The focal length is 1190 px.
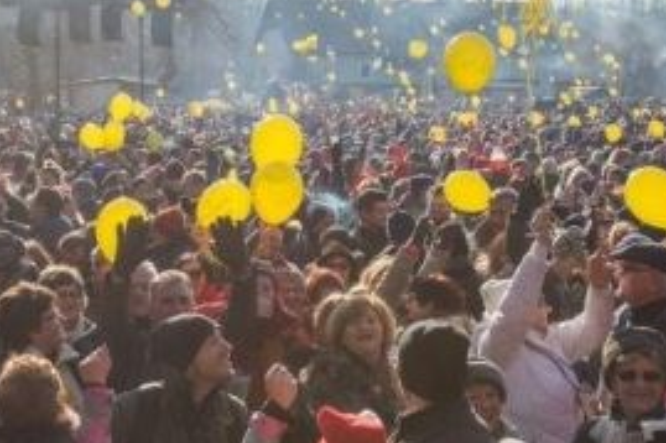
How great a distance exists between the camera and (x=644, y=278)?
195 inches

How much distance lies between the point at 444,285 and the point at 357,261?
12.0 ft

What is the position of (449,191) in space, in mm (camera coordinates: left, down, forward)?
(-796, -208, 8218)

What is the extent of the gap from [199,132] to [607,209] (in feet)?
63.8

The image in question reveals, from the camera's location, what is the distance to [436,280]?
483 centimetres

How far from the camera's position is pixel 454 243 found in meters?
6.65

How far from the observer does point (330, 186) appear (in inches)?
590

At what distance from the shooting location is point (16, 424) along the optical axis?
362 centimetres

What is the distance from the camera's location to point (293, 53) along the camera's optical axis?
77.4m

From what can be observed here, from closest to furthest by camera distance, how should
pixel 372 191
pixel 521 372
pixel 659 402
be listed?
1. pixel 659 402
2. pixel 521 372
3. pixel 372 191

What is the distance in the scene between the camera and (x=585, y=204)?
12.0 meters

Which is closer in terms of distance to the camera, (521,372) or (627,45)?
(521,372)

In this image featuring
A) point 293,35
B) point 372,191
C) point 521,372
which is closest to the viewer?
point 521,372

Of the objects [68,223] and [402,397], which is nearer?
[402,397]

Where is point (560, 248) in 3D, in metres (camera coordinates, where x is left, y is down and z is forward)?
(-1.34, 0.15, 7.10)

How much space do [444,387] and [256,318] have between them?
5.63 ft

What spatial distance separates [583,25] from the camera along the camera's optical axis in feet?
260

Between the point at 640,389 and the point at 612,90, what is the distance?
5920 cm

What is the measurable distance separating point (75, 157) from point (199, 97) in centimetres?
4932

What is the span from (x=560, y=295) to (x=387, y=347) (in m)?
3.17

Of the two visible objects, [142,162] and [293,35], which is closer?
[142,162]

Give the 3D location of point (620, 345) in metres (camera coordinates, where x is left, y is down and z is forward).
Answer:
(-0.88, 0.37, 3.72)

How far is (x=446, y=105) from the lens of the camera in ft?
211
